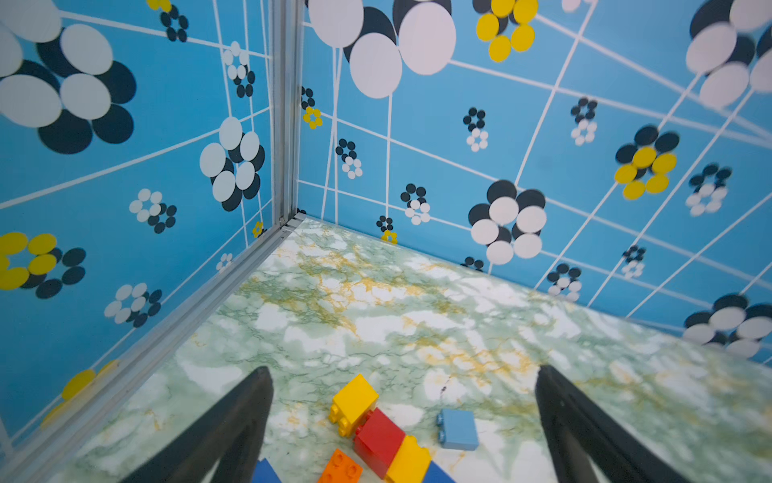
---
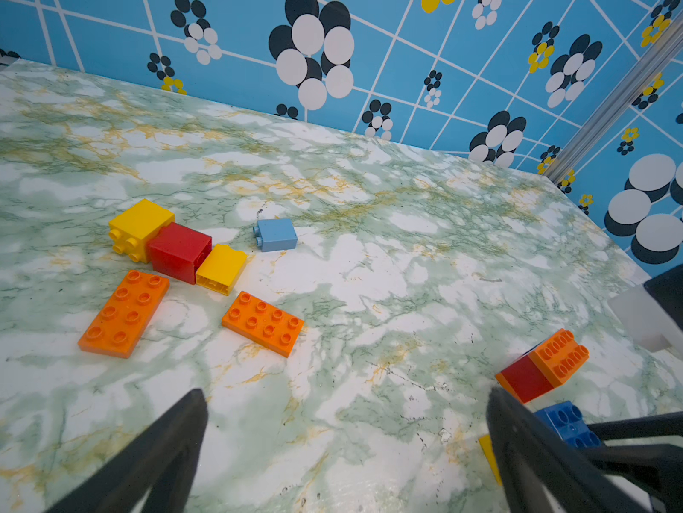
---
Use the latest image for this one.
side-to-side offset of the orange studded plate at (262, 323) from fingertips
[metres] left: 0.069
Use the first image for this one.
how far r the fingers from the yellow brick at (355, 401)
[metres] 0.230
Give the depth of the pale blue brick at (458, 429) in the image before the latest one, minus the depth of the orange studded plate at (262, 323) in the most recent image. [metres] 0.048
